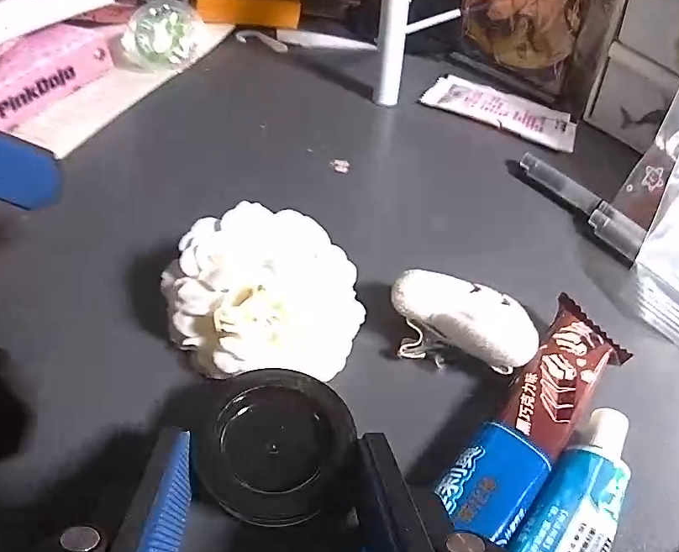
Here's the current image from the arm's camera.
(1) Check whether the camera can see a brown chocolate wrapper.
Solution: Yep.
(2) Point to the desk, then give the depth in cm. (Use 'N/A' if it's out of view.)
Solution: (434, 177), 22.4cm
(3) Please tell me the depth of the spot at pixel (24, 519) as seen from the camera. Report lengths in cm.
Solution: 11.1cm.
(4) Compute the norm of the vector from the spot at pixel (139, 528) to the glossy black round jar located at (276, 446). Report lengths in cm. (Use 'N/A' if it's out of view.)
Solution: 4.7cm.
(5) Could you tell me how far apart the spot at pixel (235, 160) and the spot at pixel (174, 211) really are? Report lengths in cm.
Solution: 4.1cm.
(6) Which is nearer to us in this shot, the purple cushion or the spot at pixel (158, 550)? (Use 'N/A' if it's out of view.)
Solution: N/A
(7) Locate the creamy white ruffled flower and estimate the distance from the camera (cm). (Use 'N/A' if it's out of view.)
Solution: (262, 303), 13.4cm
